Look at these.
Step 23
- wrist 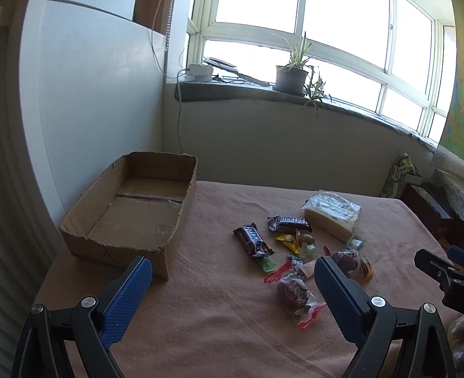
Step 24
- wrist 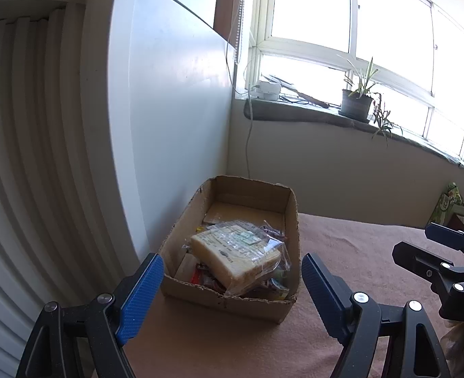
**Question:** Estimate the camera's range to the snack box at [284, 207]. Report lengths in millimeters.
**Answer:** Around 408 millimetres.

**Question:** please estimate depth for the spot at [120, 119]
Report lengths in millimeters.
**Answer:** Around 172 millimetres.

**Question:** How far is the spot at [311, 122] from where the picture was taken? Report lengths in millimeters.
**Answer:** Around 709 millimetres.

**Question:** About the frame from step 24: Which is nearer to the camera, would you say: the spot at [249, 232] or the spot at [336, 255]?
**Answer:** The spot at [249, 232].

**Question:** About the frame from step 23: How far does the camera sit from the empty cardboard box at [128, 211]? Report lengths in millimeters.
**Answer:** Around 333 millimetres.

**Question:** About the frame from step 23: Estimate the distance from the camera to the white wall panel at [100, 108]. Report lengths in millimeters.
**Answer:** Around 341 millimetres.

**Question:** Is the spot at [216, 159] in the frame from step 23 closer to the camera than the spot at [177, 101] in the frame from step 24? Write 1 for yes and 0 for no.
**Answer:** 0

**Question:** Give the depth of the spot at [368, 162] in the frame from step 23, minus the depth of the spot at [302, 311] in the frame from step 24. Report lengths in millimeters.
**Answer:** 640 millimetres.

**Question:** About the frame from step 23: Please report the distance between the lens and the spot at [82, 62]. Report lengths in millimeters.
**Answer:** Around 234 millimetres.

